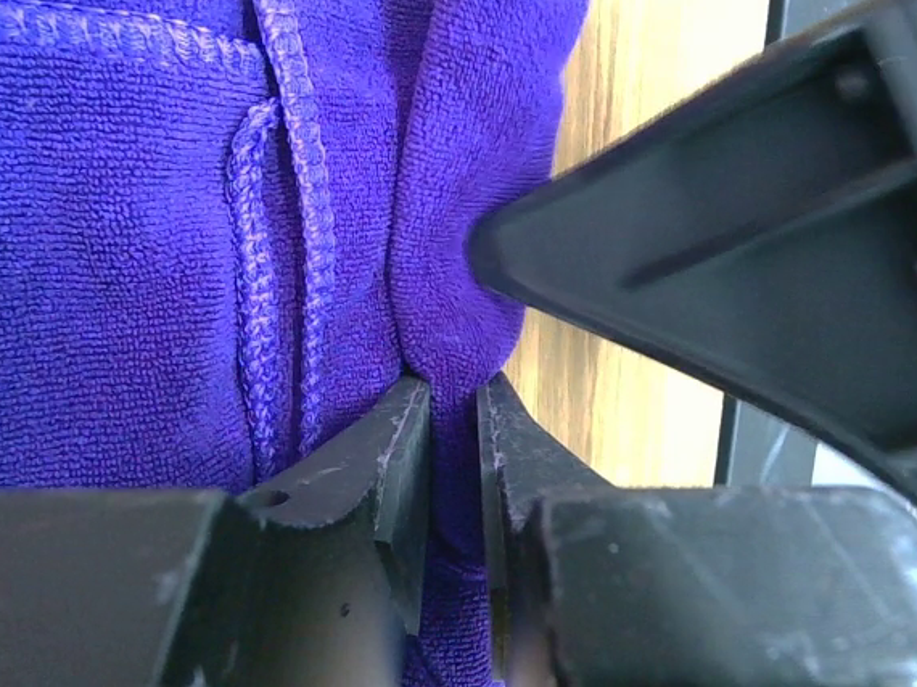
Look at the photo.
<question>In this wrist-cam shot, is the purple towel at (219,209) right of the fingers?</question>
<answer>no</answer>
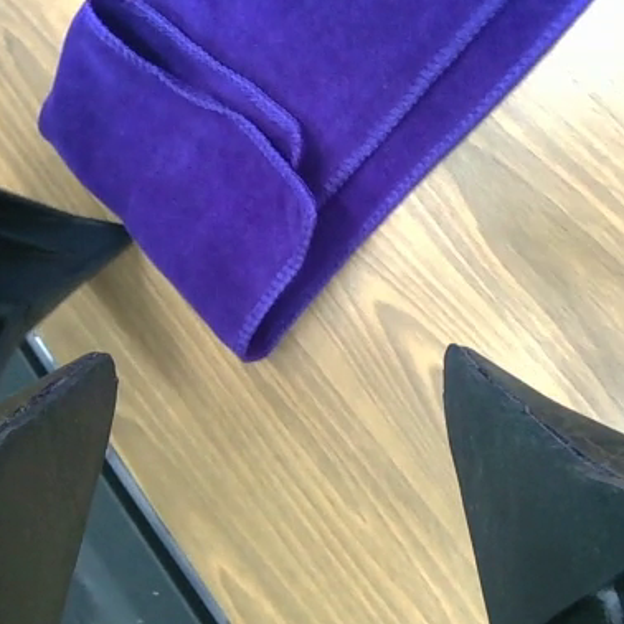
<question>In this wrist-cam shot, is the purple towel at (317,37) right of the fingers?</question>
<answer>yes</answer>
